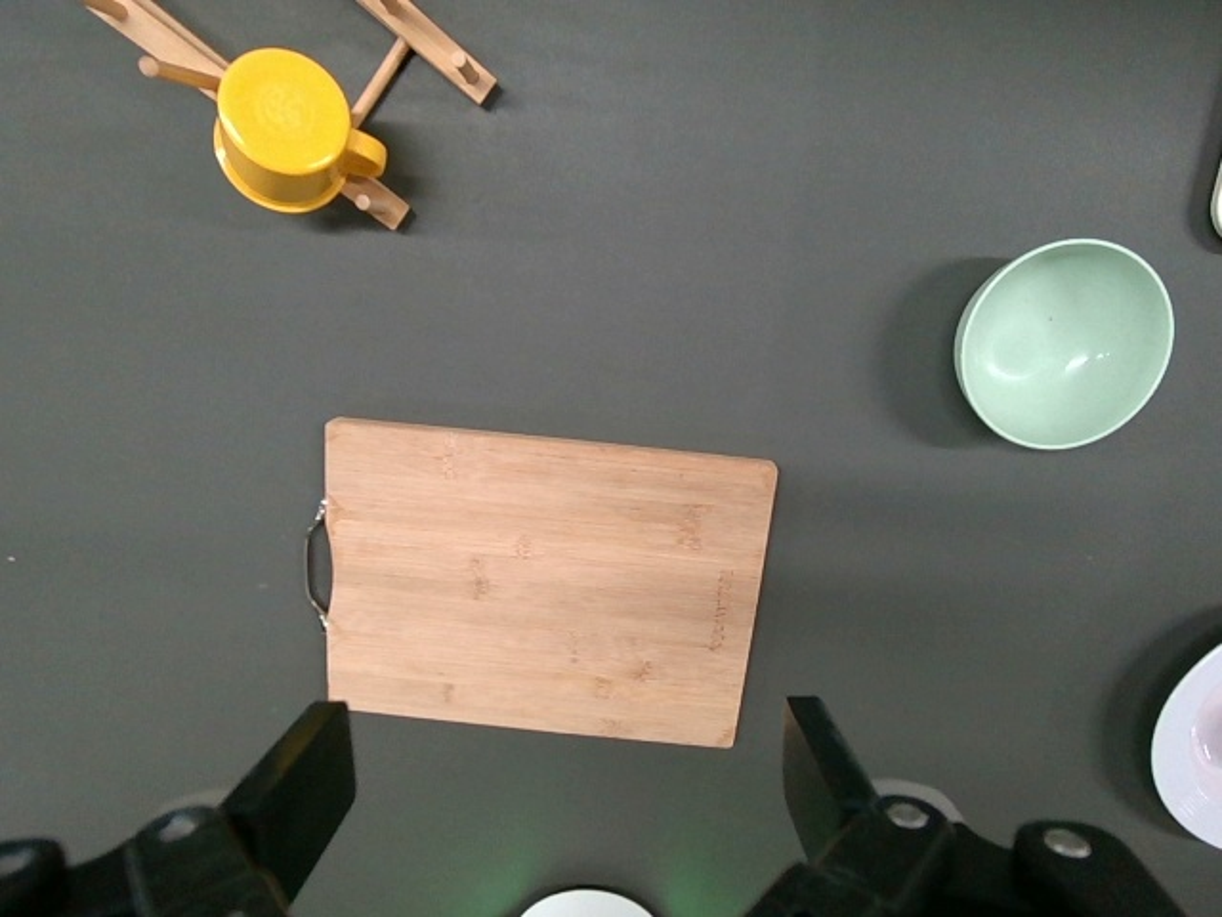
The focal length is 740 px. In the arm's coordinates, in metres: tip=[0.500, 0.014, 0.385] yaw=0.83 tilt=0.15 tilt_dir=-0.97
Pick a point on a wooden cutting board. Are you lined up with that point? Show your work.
Wooden cutting board: at (527, 581)
Spot straight below the gripper: (620, 428)
Offset right in the picture ≈ -0.072 m
Offset up in the picture ≈ -0.116 m
Picture right, in the arm's axes = (cos(yaw), sin(yaw)) = (cos(0.83), sin(0.83)) = (0.675, 0.738)
Picture up, in the arm's axes = (-sin(yaw), cos(yaw)) = (-0.738, 0.675)
Move = offset right × picture right + offset up × picture up = -0.072 × (0.675, 0.738) + (-0.116) × (-0.738, 0.675) = (0.037, -0.131) m
New position = tip + move = (0.500, 0.014) + (0.037, -0.131) = (0.537, -0.117) m
Length of the move = √(0.037² + (-0.131)²) = 0.136 m
Lined up (within 0.02 m)? 0.136 ≥ 0.02, so no
